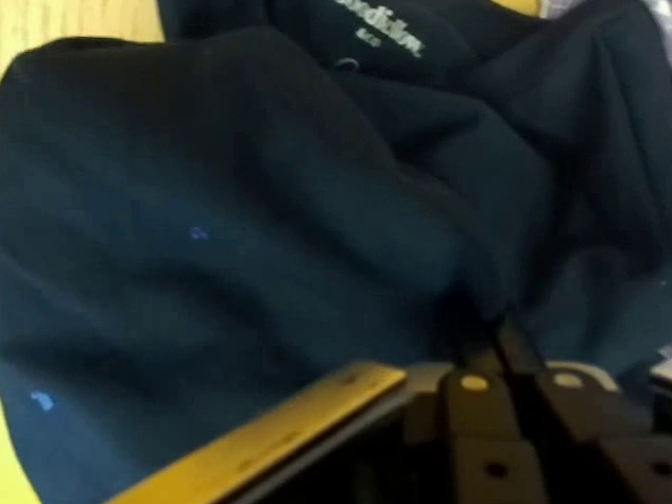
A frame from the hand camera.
Q: Please compare pixel (x=408, y=392) and pixel (x=671, y=238) and say which is nearer to the camera.
A: pixel (x=408, y=392)
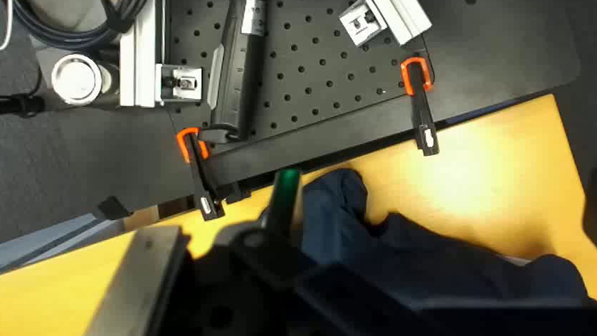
Q: Please compare pixel (x=506, y=139) and pixel (x=45, y=208) and say which is nearer to the camera.
A: pixel (x=506, y=139)
